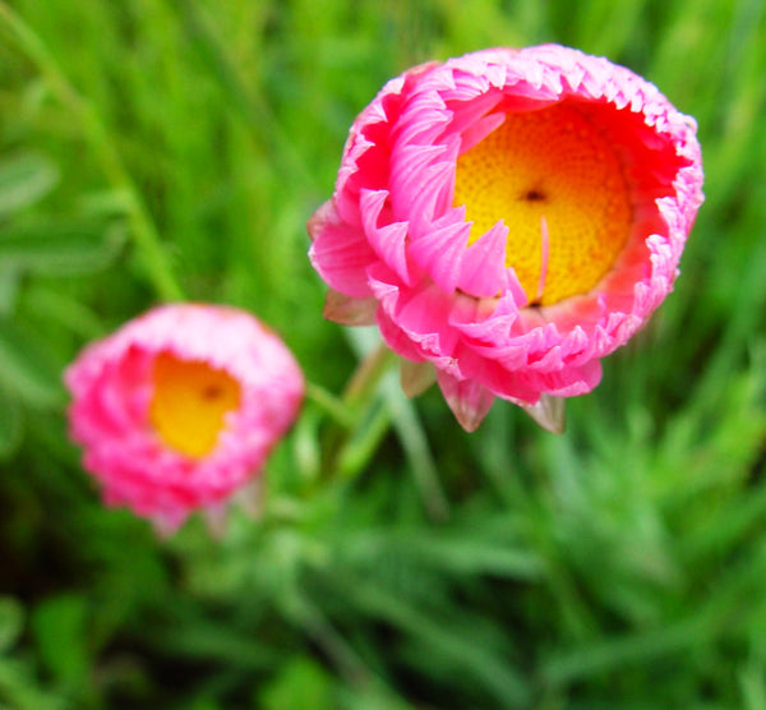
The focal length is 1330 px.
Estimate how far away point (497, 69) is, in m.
0.098
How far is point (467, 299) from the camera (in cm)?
10.5
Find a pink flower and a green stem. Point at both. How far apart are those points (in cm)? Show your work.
Pink flower: at (508, 221), depth ≈ 10.8 cm
Green stem: at (356, 402), depth ≈ 12.2 cm
Gap across the image ≈ 2.0 cm
Depth gap = 12.2 - 10.8 = 1.4 cm
Straight-line distance = √(gap across the image² + depth gap²) = √(2.0² + 1.4²) = 2.4 cm
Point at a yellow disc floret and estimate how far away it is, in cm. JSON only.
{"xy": [549, 198], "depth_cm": 11.0}
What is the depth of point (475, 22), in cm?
16.0
